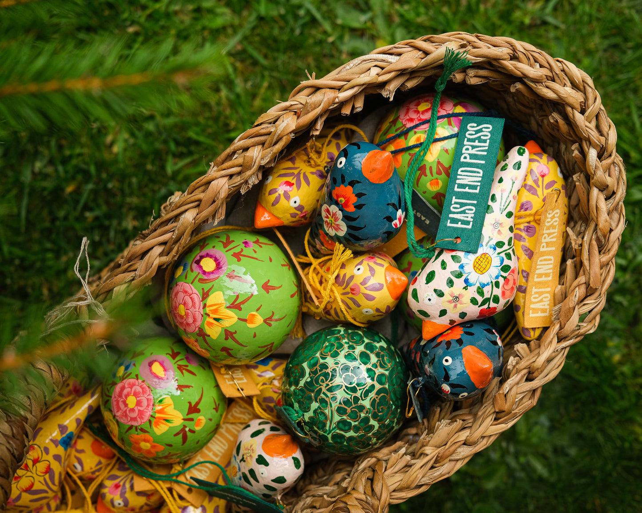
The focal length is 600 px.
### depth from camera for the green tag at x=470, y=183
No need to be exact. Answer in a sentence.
The green tag at x=470, y=183 appears at a camera distance of 13 inches.

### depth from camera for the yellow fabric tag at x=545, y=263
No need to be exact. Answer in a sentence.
The yellow fabric tag at x=545, y=263 appears at a camera distance of 14 inches.

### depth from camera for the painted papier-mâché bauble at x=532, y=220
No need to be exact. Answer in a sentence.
The painted papier-mâché bauble at x=532, y=220 appears at a camera distance of 14 inches.

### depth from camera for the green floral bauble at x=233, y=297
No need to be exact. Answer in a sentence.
The green floral bauble at x=233, y=297 appears at a camera distance of 13 inches.

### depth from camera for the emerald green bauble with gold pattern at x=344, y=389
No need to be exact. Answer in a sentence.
The emerald green bauble with gold pattern at x=344, y=389 appears at a camera distance of 13 inches.

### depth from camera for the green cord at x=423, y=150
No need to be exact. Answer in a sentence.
The green cord at x=423, y=150 appears at a camera distance of 14 inches.

